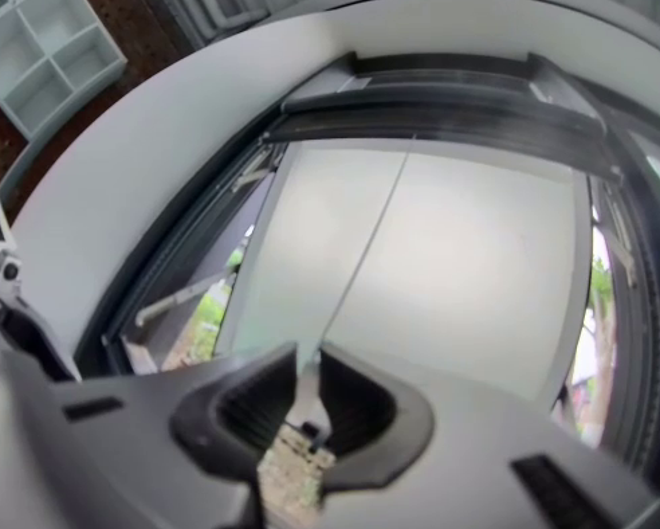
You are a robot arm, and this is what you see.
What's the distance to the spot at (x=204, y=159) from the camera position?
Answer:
42.1 cm
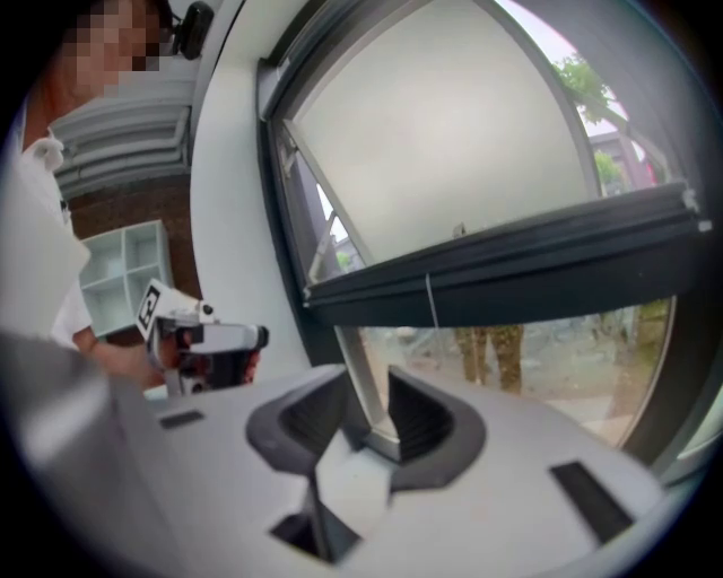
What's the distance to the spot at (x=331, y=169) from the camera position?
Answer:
59.4 cm
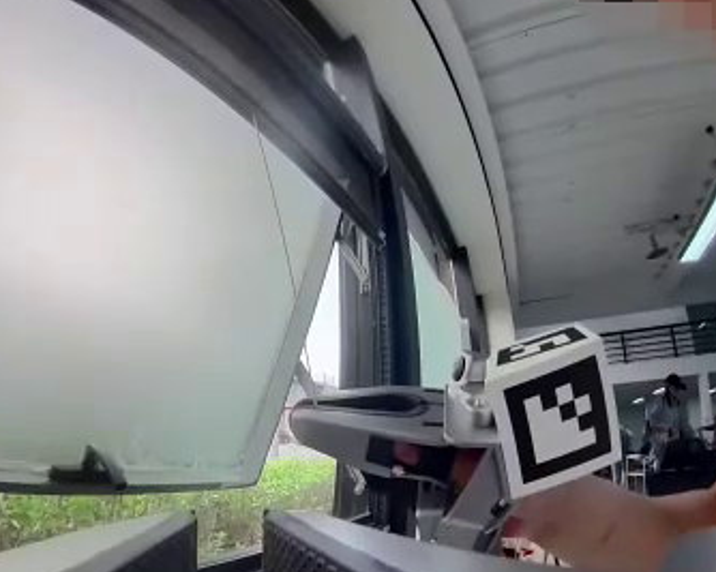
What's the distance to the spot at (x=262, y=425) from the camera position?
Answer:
66.4 cm
